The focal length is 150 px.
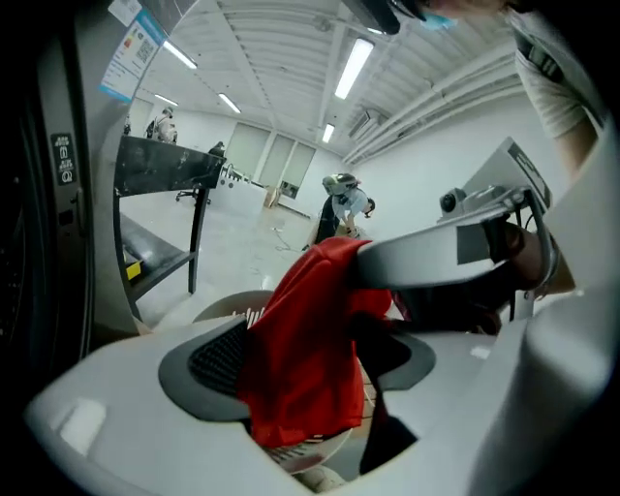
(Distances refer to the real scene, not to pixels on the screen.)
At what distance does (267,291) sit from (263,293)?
0.036 ft

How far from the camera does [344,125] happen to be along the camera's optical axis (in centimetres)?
288.2

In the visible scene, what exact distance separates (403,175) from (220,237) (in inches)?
107.21

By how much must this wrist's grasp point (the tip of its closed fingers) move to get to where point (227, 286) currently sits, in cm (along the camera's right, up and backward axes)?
(-63.9, -26.2, -94.1)

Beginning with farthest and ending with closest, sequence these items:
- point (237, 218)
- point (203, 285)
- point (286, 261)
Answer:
point (237, 218) > point (286, 261) > point (203, 285)

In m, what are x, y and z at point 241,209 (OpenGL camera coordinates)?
(-1.272, 0.721, -2.662)

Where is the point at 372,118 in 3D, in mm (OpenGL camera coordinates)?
(1178, 2304, -1985)

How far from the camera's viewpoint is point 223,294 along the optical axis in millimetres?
959

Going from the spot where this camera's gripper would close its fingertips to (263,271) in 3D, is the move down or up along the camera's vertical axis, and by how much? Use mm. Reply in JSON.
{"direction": "down", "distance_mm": 205}

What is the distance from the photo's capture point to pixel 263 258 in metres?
1.682

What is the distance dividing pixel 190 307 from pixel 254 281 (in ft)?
1.936

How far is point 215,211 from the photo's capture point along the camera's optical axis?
2.252 metres

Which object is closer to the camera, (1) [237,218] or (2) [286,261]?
(2) [286,261]

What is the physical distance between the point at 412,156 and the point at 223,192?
3.325m

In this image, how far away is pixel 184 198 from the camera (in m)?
2.100

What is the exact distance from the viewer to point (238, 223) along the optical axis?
7.388ft

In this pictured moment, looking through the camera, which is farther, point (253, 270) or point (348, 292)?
point (253, 270)

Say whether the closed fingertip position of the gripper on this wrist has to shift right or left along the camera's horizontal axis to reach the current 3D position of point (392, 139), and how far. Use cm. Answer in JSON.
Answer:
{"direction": "right", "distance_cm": 169.1}

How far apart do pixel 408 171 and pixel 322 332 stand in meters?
2.546

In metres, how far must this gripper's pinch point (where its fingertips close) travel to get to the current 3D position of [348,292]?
0.044

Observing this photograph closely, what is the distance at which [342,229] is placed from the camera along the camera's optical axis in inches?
84.02

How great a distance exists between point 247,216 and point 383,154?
10.667ft

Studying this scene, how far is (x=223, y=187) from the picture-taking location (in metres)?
2.451

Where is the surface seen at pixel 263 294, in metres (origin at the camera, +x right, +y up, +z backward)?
(-0.110, -0.122, -0.356)

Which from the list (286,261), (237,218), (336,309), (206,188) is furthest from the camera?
(237,218)

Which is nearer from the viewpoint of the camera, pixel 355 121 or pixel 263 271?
pixel 263 271

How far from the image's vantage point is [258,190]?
8.538 ft
